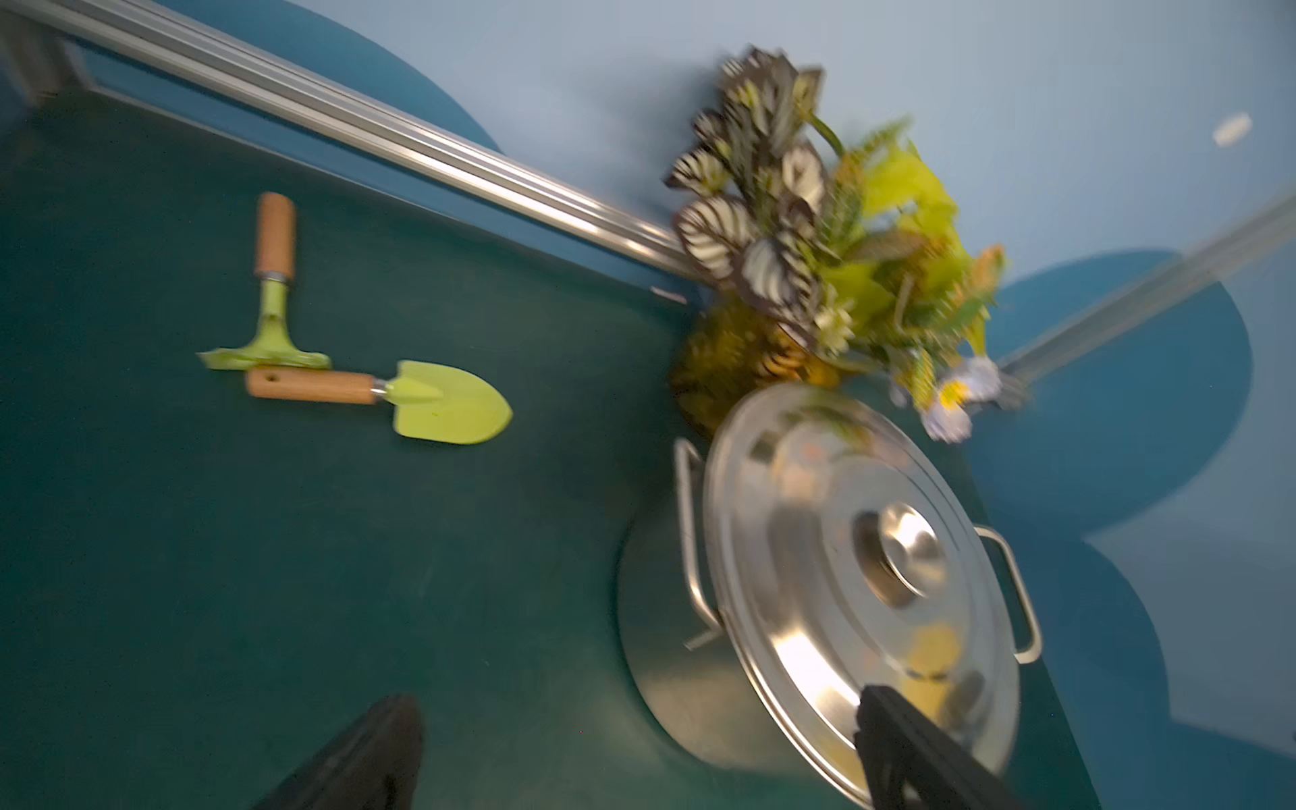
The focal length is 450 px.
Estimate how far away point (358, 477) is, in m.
0.339
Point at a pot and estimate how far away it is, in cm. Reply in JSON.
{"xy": [844, 572], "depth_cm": 26.0}
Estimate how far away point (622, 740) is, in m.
0.341
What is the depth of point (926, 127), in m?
0.469
